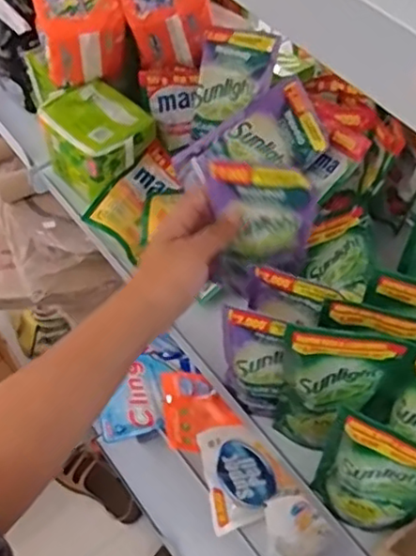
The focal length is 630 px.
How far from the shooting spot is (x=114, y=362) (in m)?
0.451

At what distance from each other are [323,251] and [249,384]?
192 millimetres

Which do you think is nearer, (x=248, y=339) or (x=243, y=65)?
(x=248, y=339)

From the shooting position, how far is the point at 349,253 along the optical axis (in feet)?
2.067

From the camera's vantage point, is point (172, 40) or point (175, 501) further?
point (175, 501)

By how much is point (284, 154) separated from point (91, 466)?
93.9 cm

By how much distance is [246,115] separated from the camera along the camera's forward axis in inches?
25.58

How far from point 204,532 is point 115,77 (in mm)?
949

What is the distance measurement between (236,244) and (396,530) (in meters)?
0.260

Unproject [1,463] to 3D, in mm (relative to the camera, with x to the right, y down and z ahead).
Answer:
(-140, 126, 409)

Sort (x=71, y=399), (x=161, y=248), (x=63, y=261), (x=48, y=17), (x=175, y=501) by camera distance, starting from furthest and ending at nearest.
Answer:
(x=175, y=501) → (x=63, y=261) → (x=48, y=17) → (x=161, y=248) → (x=71, y=399)

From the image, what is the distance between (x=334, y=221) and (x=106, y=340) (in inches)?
12.13

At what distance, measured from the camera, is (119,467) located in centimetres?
131.5

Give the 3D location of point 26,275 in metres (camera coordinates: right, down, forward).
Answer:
(-0.284, -0.004, 0.967)

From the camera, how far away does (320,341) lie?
449 millimetres

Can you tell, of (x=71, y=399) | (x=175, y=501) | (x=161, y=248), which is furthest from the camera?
(x=175, y=501)

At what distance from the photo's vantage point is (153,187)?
69.4cm

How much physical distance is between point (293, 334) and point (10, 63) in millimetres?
507

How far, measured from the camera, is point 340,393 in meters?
0.489

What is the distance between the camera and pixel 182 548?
1269mm

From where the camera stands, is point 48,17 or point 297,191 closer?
point 297,191

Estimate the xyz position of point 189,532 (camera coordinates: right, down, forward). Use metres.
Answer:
(-0.039, 0.533, 1.278)

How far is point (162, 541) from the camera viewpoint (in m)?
1.286
